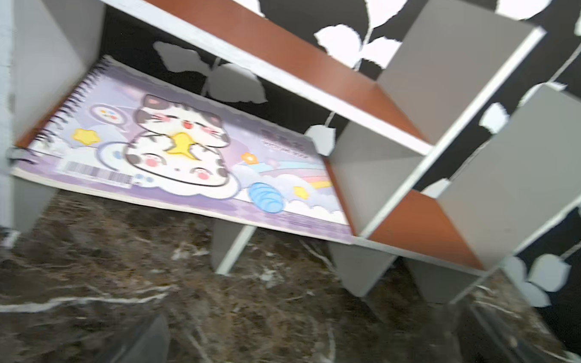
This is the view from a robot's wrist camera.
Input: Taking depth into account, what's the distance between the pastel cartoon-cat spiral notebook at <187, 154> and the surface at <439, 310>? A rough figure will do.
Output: Approx. 490 mm.
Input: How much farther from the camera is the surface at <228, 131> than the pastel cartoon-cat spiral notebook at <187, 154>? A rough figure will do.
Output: Approx. 61 mm.
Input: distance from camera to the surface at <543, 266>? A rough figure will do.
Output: Approx. 745 mm.
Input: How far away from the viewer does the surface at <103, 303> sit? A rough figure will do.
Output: Approx. 284 mm.
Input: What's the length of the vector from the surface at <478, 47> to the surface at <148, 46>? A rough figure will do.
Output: Approx. 463 mm.
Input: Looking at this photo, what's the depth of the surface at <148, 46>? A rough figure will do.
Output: Approx. 465 mm.
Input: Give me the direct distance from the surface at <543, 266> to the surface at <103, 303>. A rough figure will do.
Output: Approx. 969 mm.
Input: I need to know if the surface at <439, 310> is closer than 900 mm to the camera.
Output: Yes.
